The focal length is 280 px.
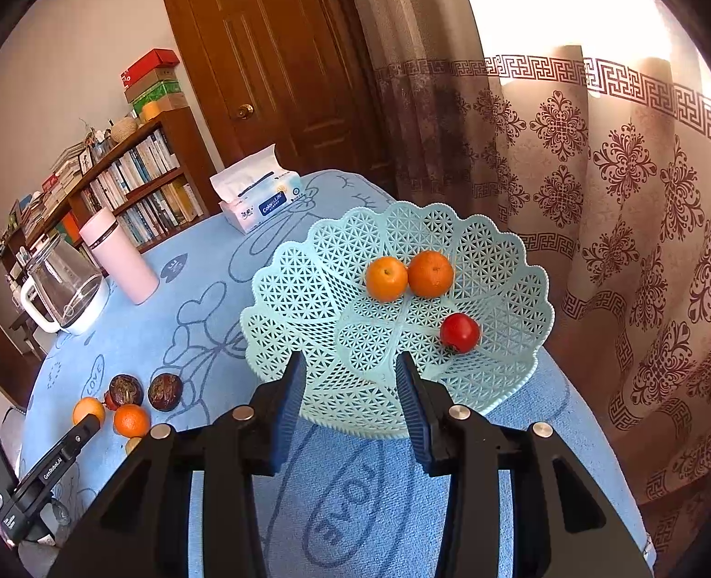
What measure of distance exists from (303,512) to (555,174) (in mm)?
660

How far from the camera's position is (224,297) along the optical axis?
1.000 feet

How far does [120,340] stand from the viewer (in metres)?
0.300

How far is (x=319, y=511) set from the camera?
130mm

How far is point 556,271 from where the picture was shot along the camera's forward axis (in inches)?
22.53

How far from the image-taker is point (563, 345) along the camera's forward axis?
46.5 cm

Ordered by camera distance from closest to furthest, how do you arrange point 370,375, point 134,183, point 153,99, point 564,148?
point 370,375 < point 564,148 < point 153,99 < point 134,183

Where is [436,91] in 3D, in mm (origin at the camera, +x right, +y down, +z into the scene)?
(240, -574, 654)

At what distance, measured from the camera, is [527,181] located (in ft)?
1.562

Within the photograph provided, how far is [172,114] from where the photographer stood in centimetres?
80.6

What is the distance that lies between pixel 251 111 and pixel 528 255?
47.05 inches

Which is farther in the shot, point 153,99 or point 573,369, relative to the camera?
point 153,99

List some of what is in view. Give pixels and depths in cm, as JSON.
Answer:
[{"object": "small red fruit", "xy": [460, 333], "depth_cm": 18.0}, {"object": "pale turquoise lattice plastic basket", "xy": [296, 319], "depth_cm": 22.2}]

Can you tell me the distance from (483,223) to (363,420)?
18.3 cm

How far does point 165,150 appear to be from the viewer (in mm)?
906

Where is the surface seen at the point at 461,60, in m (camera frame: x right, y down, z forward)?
(0.296, -0.623, 0.545)

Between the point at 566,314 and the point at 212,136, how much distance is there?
1442 mm

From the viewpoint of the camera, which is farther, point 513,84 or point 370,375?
point 513,84
